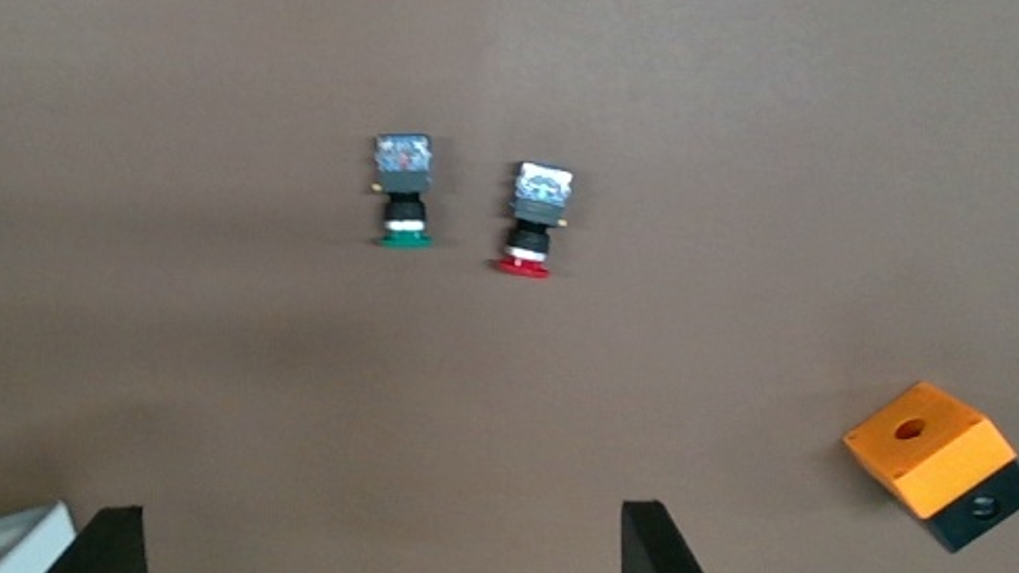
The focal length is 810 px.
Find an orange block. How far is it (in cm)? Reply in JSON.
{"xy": [927, 444], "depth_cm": 52.5}
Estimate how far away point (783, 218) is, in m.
0.572
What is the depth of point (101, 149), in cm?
58.3
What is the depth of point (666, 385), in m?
0.591
